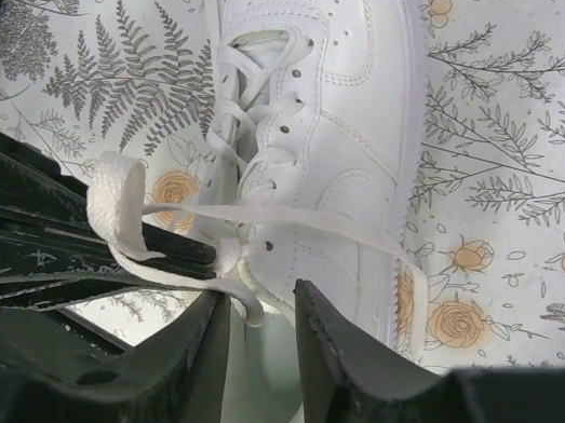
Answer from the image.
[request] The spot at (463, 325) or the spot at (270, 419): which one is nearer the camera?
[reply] The spot at (270, 419)
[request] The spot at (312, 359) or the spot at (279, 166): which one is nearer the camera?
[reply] The spot at (312, 359)
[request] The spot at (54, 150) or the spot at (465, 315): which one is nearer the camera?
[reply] The spot at (465, 315)
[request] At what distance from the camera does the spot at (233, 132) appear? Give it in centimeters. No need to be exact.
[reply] 20 cm
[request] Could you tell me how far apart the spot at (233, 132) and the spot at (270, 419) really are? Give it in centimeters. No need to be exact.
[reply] 13 cm
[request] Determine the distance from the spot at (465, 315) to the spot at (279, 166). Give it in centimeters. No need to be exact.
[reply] 15 cm
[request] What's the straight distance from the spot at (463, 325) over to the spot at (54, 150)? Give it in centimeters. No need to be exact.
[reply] 30 cm
